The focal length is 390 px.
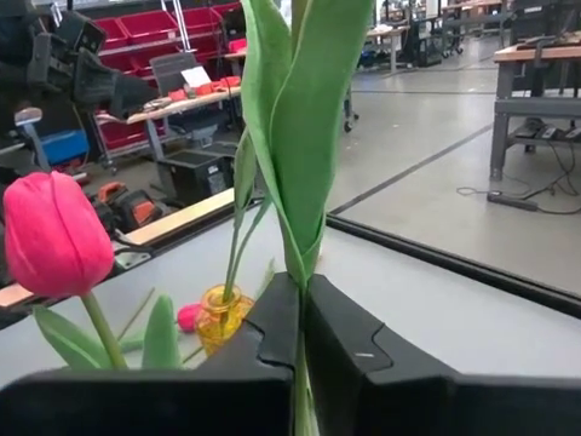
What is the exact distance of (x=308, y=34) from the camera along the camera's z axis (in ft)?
0.30

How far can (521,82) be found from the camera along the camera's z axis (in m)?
2.71

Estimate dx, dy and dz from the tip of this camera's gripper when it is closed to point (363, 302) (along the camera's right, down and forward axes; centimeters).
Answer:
(9.2, 9.3, 41.6)

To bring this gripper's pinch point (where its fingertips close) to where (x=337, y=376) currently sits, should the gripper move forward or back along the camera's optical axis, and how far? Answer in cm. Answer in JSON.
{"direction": "back", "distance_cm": 3.7}

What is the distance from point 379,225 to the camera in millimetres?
2420

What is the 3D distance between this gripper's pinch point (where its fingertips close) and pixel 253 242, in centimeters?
59.3

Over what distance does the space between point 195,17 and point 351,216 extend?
3288 mm

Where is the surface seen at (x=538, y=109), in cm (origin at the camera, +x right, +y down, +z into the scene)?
(147.0, -64.5, 241.3)

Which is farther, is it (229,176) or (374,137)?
(374,137)

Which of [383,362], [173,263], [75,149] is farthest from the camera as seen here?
[75,149]

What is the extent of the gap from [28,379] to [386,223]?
2.46 metres

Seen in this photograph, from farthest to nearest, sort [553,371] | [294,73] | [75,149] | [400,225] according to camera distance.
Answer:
[75,149] → [400,225] → [553,371] → [294,73]

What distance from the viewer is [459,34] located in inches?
255.81

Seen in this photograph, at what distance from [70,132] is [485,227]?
3.92 meters

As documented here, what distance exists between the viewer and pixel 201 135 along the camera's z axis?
11.628 feet

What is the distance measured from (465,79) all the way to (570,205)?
3760mm

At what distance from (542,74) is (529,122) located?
0.32m

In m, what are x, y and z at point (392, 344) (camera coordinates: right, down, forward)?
(0.017, 0.021, 0.067)

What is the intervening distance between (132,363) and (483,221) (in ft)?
7.35

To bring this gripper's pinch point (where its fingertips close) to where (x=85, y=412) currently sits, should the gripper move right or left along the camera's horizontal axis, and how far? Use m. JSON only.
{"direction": "left", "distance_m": 0.023}

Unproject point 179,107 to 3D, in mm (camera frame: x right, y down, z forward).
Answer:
(-871, -864, 3014)

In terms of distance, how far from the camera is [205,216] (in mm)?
816

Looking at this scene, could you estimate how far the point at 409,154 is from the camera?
3.43 meters

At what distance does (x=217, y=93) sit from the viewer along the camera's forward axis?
10.590 feet

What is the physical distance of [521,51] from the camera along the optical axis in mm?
2293

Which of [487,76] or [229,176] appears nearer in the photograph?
[229,176]

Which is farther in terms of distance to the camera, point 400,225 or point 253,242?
point 400,225
